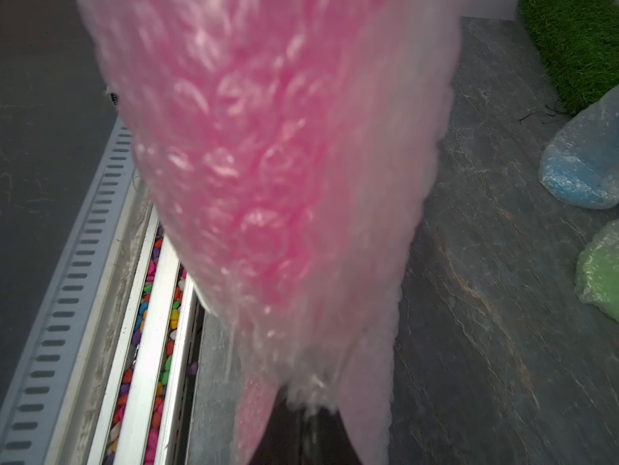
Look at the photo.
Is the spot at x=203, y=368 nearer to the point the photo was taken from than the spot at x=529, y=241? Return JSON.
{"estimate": true}
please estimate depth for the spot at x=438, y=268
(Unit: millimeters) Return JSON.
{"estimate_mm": 285}
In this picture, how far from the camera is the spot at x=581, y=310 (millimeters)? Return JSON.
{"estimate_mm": 285}
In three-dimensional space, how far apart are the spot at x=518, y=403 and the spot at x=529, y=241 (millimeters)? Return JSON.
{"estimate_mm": 167}
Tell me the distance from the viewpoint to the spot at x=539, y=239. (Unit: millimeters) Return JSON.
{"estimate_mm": 315}
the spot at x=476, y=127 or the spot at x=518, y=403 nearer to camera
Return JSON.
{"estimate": "spot at x=518, y=403"}
